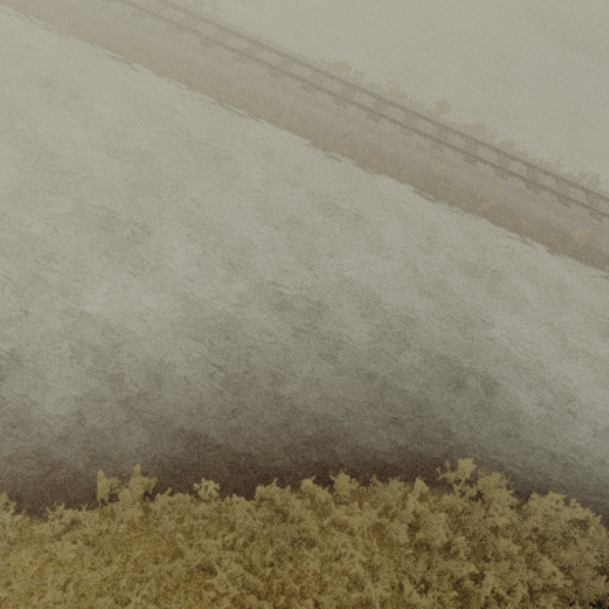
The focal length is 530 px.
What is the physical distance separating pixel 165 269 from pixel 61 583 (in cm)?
769

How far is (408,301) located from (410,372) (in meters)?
2.75

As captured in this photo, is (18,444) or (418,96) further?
(418,96)

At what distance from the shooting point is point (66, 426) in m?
10.3

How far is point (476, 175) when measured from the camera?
2074 centimetres

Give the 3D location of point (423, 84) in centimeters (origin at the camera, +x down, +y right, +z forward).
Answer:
(-1146, 634, 2796)

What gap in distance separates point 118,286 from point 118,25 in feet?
42.8

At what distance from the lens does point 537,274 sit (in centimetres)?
1839

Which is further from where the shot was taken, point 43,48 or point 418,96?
point 418,96

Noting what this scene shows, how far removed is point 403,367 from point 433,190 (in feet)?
29.9

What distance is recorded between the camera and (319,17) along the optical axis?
30.6 metres

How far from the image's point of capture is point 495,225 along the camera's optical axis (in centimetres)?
1982

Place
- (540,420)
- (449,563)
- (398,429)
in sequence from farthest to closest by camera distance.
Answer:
(540,420) → (398,429) → (449,563)

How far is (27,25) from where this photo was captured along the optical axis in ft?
68.4

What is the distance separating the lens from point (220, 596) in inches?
343

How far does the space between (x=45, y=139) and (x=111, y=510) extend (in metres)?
11.8

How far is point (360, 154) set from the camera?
66.4 ft

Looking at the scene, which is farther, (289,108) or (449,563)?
(289,108)

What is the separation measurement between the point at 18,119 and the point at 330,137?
400 inches

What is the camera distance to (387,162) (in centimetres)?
2020

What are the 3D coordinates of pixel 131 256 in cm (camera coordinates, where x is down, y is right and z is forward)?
(-118, -435, 1394)

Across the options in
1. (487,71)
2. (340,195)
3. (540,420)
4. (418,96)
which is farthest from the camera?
(487,71)

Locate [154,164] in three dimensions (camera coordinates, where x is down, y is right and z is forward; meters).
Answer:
(-4.28, -4.55, 16.99)
